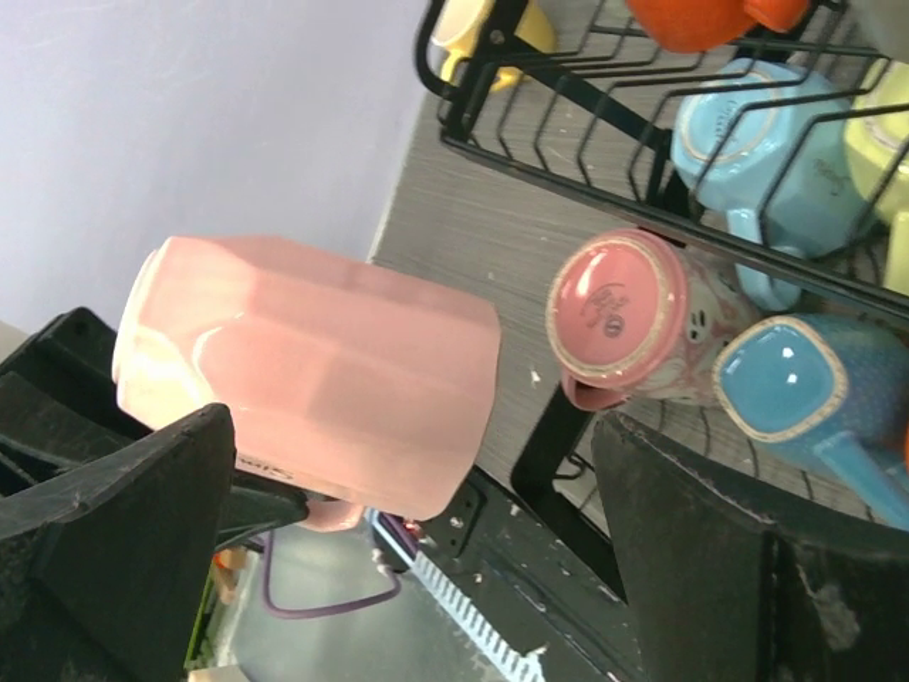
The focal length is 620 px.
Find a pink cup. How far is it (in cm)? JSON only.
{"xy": [646, 311], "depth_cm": 30.5}
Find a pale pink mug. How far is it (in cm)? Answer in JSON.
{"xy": [341, 351], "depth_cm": 17.9}
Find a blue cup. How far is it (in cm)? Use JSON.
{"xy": [823, 382], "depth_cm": 24.7}
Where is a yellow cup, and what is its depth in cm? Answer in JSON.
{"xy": [455, 36], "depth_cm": 55.4}
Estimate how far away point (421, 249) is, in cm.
70.7
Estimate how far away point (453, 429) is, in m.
0.180
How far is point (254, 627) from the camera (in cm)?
85.9
